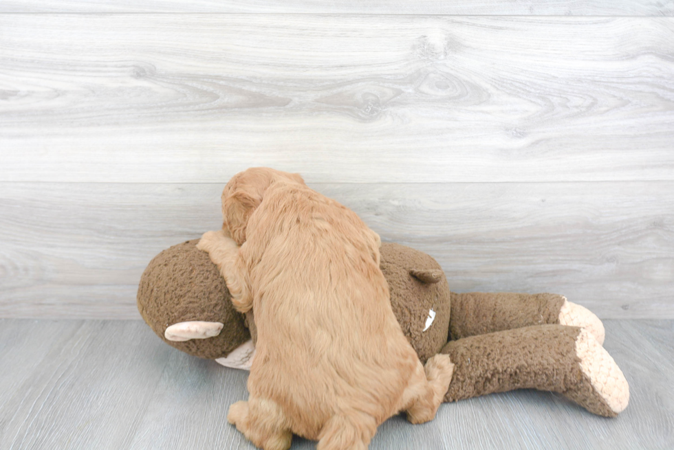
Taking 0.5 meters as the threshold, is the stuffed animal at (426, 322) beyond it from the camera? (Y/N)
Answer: Y
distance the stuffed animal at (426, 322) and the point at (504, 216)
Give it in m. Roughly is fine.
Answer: 0.23 meters
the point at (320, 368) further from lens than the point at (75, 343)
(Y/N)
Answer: N
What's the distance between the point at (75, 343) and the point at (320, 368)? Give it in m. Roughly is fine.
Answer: 0.42 meters
